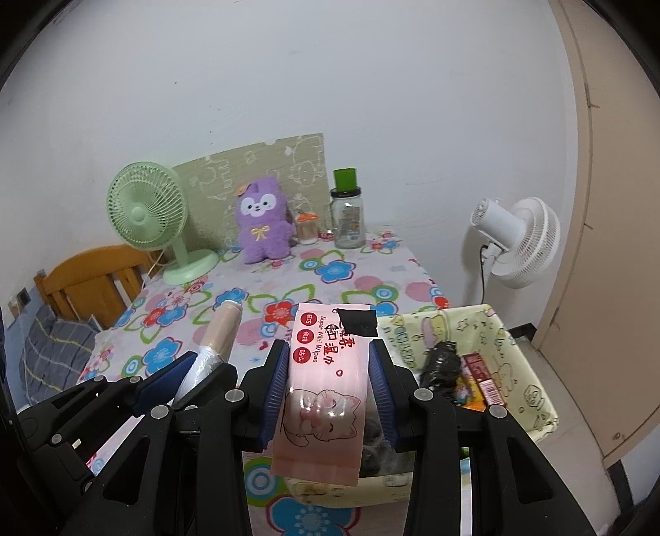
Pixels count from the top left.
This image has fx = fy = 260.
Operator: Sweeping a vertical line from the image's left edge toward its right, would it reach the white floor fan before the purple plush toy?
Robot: No
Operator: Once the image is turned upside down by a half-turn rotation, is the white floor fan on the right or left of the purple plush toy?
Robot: Left
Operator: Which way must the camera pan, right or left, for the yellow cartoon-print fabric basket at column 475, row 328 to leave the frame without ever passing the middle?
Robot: Left
